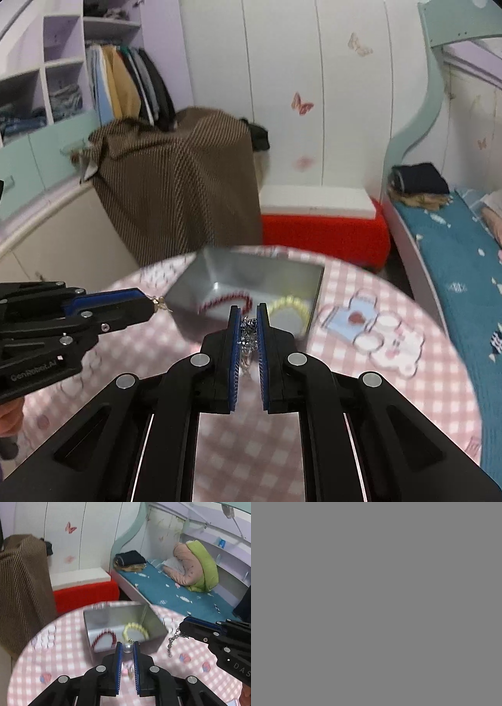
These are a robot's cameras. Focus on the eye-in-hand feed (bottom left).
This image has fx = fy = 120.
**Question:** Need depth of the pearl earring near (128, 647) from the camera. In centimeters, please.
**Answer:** About 11.9 cm

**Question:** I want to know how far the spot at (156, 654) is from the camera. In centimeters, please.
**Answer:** About 24.8 cm

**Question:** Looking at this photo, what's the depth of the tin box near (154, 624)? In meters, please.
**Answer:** About 0.261 m

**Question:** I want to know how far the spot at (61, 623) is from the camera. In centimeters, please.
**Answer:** About 27.8 cm

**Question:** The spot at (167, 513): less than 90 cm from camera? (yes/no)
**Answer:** No

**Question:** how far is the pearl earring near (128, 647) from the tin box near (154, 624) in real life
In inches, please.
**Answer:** About 6.1 in

